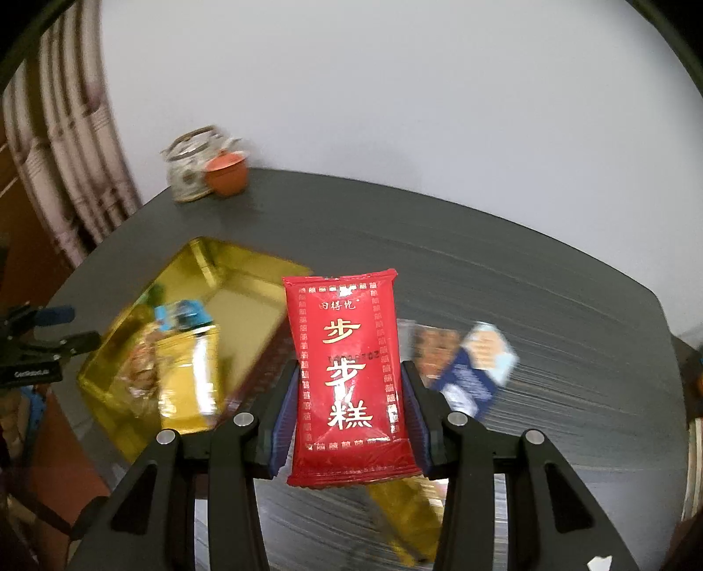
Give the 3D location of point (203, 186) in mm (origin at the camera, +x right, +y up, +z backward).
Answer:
(-287, 221, -449)

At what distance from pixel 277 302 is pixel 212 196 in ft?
1.092

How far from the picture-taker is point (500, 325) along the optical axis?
10.20 inches

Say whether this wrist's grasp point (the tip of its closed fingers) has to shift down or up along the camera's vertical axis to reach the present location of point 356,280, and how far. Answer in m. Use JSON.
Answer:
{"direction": "up", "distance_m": 0.045}

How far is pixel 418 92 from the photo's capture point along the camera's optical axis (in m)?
0.313

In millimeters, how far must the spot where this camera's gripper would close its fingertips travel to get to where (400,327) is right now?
109

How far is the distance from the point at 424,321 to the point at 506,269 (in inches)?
6.00

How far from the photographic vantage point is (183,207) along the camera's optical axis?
44.4cm

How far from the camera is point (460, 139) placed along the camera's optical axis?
0.340 meters

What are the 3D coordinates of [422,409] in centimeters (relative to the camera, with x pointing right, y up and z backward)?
(2.5, -3.7, -8.4)

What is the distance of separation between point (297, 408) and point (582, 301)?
0.391 meters

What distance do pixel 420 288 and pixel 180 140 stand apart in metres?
0.599

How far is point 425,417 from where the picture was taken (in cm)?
8.0

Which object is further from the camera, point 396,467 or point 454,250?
point 454,250

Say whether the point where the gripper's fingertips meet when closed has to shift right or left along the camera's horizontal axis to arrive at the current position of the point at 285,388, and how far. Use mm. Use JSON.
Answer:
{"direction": "left", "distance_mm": 25}

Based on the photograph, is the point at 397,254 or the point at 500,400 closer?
the point at 500,400

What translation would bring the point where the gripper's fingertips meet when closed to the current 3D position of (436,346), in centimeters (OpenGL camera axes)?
(7.5, -0.5, -9.6)

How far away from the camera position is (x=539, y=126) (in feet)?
0.863

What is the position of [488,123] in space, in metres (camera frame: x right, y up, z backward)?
(0.207, 0.259, -0.302)

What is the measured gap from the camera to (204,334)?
0.734 feet

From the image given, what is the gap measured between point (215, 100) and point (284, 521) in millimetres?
717

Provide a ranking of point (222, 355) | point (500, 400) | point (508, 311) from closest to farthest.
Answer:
point (500, 400)
point (222, 355)
point (508, 311)

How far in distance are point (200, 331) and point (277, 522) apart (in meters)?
0.178

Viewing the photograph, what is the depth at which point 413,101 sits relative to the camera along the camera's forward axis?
32.8cm

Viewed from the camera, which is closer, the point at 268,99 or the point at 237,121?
the point at 268,99

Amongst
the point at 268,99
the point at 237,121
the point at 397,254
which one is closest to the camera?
the point at 397,254

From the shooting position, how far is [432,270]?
0.314m
